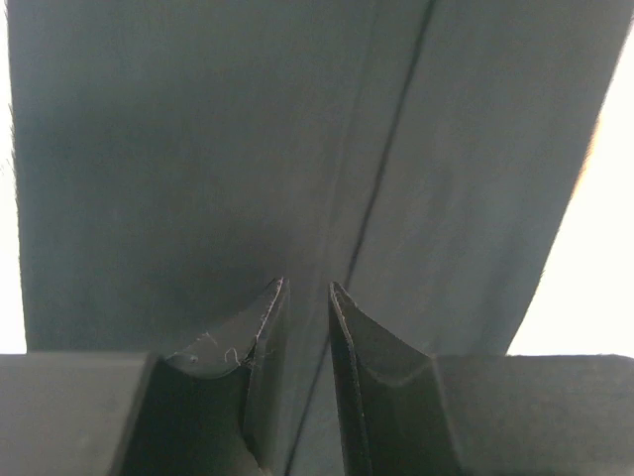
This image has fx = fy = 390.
camera to the point at (580, 324) distance pls
(in inches)
Answer: Approx. 9.9 inches
Which is the more distant of the point at (188, 152) and the point at (477, 114)?
Answer: The point at (477, 114)
From the point at (305, 364), how far is the point at (477, 114), in inches?
Answer: Approx. 5.5 inches
please estimate depth for the point at (536, 204)
(in inches)
Answer: Approx. 8.2 inches
How far away from the viewer does the point at (625, 241) sit, in inches?
Answer: Approx. 9.3 inches
The point at (350, 454) is how far from the camera, in inches?
Answer: Approx. 2.6 inches
Is the point at (305, 364) at less than 5 inches from the camera?
Answer: No
Find the real distance, not the image one, between the point at (536, 204) and the point at (625, 241). (in inches)
Answer: Approx. 3.2 inches
